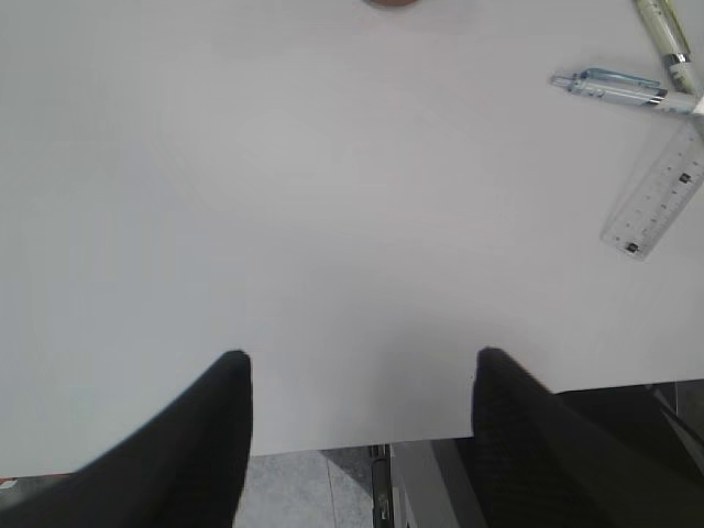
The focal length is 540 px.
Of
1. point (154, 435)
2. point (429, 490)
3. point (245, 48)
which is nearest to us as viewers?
point (154, 435)

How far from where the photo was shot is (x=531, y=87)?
33.5 centimetres

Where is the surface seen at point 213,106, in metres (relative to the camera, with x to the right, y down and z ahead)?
(-0.087, -0.087, 0.338)

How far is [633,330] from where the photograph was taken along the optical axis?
34.7 cm

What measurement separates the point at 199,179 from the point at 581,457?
304 mm

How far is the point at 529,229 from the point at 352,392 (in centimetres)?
15.4

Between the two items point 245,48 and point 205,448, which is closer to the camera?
point 205,448

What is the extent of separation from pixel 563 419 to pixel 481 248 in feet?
0.859

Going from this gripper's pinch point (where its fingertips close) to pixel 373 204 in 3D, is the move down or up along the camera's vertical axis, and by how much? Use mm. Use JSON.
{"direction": "up", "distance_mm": 58}

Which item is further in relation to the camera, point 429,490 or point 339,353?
point 429,490

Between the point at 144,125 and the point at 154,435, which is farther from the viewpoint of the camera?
the point at 144,125

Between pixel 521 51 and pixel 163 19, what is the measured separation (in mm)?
221

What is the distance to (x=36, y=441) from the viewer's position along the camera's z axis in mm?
360

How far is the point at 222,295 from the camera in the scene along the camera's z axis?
13.72 inches

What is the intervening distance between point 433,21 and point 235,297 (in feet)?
0.696

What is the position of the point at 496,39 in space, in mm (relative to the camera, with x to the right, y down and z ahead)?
(88, -127, 333)

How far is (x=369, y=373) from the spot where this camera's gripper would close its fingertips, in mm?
237

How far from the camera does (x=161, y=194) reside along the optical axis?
1.127ft

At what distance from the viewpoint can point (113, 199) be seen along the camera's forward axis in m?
0.344

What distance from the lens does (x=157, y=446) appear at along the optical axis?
8.1 centimetres

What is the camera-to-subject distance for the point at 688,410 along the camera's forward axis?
2.762 ft

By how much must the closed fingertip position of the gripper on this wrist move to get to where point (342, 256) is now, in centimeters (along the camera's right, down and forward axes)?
(-0.9, -2.5, 22.5)

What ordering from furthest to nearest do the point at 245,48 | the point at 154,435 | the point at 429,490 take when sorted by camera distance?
1. the point at 429,490
2. the point at 245,48
3. the point at 154,435

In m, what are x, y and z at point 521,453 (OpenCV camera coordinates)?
(0.028, 0.035, 0.091)

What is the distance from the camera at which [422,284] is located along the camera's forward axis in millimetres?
346

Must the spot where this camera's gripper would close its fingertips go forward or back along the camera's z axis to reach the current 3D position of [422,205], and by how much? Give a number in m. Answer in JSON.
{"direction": "forward", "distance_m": 0.221}

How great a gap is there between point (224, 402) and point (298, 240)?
0.249m
